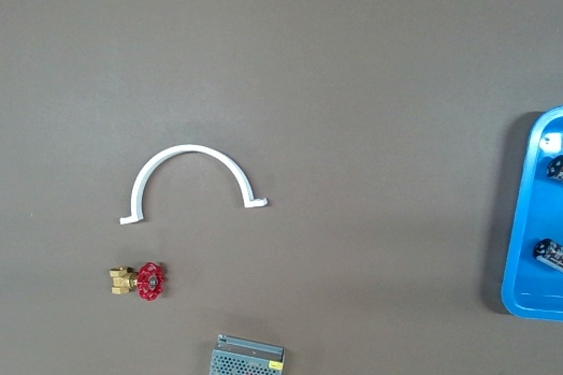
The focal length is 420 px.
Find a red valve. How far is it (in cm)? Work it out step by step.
Location: (152, 276)
Opposite edges: (145, 299), (155, 264)
Span in the image = √((155 - 145)² + (299 - 264)²) = 36 px
Physical span ≈ 4.9 cm
Distance from the camera = focal length · physical span / span in the image = 420 · 4.9 / 36 = 57.2 cm
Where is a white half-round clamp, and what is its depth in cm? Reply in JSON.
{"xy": [183, 148], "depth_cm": 54.5}
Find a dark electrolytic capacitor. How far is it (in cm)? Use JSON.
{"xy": [548, 250], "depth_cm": 51.5}
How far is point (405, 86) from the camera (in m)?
0.523
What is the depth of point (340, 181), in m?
0.551
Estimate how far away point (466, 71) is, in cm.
51.4
